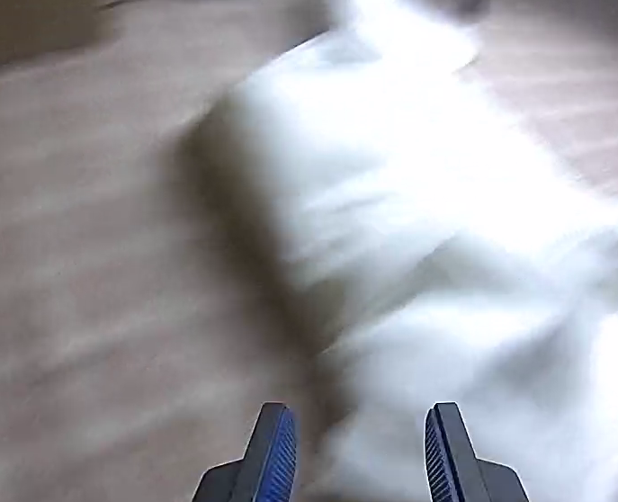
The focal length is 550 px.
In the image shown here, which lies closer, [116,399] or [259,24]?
[116,399]

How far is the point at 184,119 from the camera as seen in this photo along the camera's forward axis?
0.928 ft

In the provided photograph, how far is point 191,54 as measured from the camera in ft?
1.036

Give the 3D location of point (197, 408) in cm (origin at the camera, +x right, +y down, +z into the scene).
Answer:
(-4.2, 5.8, 19.8)

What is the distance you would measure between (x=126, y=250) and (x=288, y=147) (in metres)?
0.084

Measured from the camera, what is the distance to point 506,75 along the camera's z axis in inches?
15.19

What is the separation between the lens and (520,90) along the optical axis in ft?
1.241

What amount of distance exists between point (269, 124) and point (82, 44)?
148mm

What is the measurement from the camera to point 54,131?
26.0cm

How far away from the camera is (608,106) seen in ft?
1.324

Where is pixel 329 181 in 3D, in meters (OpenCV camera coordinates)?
(0.009, -0.030, 0.238)

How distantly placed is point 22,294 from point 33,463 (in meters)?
0.070

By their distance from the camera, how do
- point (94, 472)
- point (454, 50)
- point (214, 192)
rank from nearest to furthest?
1. point (94, 472)
2. point (214, 192)
3. point (454, 50)

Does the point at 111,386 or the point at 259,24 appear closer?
the point at 111,386

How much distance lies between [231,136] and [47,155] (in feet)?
0.306

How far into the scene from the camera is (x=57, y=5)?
27.8 cm

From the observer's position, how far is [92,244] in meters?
0.228

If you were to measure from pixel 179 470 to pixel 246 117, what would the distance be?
15.8cm

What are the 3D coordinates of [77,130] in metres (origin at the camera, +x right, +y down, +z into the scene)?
(-0.119, -0.061, 0.263)

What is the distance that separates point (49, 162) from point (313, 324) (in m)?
0.150

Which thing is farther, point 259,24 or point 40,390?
point 259,24

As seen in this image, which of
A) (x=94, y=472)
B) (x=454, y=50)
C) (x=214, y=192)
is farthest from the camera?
(x=454, y=50)

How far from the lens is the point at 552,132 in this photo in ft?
1.173
